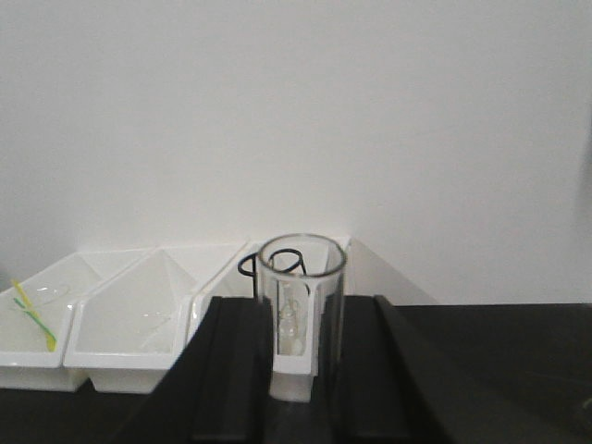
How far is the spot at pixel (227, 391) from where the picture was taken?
Estimated at 8.1cm.
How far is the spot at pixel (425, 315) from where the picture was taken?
Estimated at 62.2cm.
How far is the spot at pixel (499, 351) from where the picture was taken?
Estimated at 52.9cm.
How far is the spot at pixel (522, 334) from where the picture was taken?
Estimated at 55.0cm.
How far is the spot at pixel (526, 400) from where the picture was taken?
Estimated at 45.0cm.
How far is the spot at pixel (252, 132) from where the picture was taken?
Estimated at 64.4cm.
